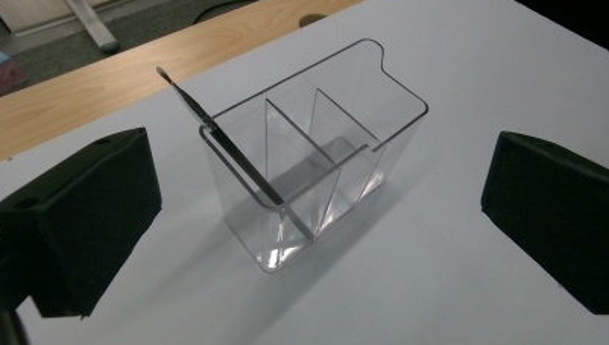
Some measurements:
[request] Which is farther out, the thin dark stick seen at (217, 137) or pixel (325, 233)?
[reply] I think pixel (325, 233).
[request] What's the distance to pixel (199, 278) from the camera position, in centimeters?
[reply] It's about 22.0 cm away.
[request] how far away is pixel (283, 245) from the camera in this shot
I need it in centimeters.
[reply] I'd estimate 19.9 cm.
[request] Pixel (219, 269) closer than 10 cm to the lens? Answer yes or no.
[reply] no
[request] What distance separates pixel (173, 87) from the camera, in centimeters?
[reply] Close to 30.0 cm.
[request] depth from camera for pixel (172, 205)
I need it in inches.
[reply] I'd estimate 9.7 in.
